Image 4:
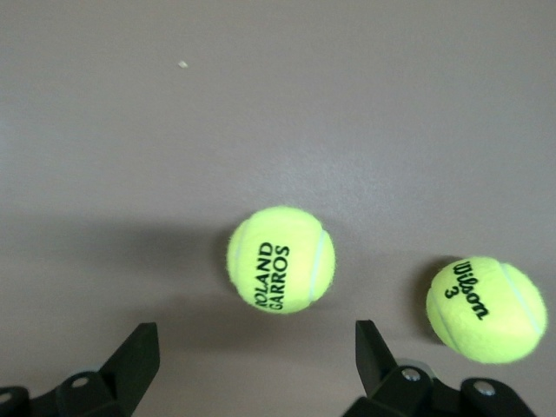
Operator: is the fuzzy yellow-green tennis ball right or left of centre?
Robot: Right
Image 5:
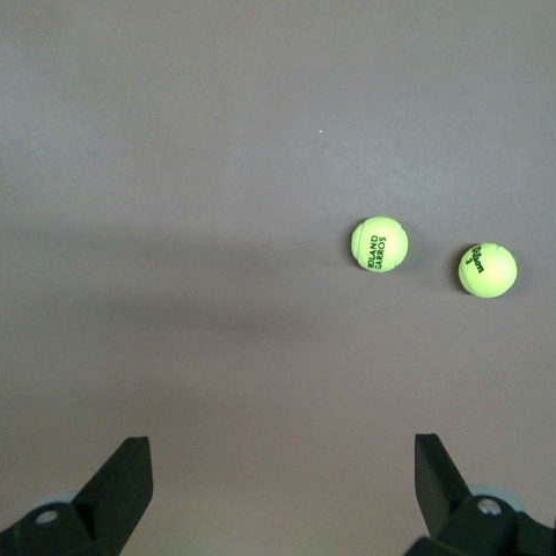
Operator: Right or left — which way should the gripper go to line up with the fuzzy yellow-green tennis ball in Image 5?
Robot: Right
